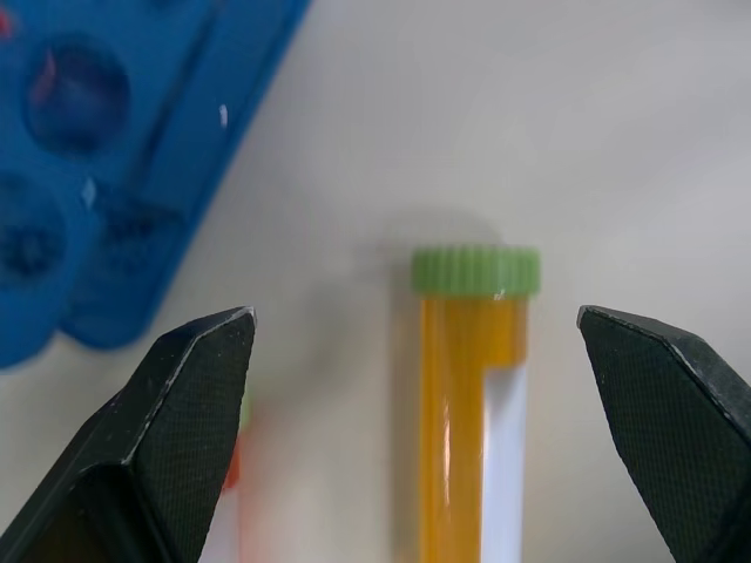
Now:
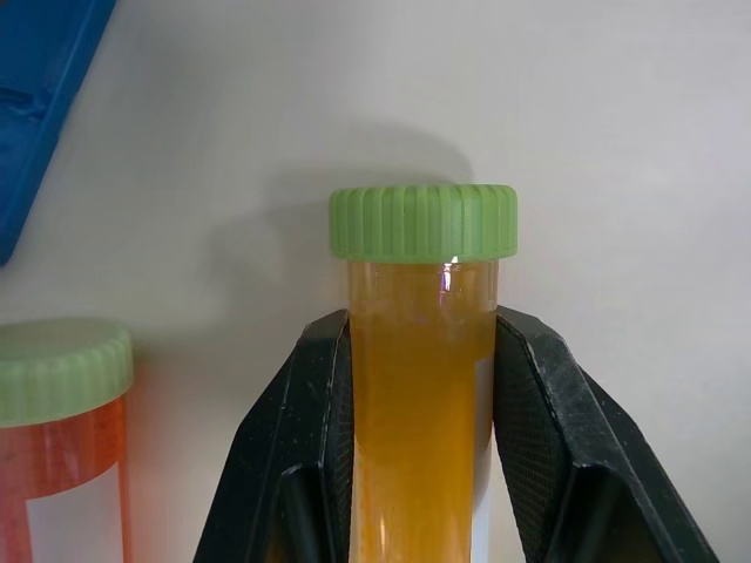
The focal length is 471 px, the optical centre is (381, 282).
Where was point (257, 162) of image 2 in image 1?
[314, 235]
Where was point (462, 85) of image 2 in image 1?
[451, 177]
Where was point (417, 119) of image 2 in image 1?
[423, 200]
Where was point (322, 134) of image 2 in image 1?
[359, 213]
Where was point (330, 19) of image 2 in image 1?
[360, 140]
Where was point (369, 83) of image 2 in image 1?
[389, 179]
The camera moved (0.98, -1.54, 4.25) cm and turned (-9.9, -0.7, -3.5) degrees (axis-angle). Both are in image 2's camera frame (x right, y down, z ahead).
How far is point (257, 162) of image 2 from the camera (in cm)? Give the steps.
In image 1: (314, 235)
Lens distortion: small
Corrected for the turn = (314, 235) rotated by (9.9, 0.7, 3.5) degrees = (323, 147)
Disparity in x = 323 - 257 = 66 px
Pixels from centre = 323 - 381 = -58 px
Depth = (focal length * move right - pixels from centre * move ahead) / disparity = (471 * 0.98 - (-58) * 4.25) / 66 = (461.58 - (-246.5)) / 66 = 708.08 / 66 = 10.7 cm
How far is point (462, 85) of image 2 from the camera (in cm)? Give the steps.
In image 1: (451, 177)
Lens distortion: small
Corrected for the turn = (451, 177) rotated by (9.9, 0.7, 3.5) degrees = (470, 92)
Disparity in x = 470 - 462 = 8 px, too small to triangulate
Estimated depth ~ 9.6 cm
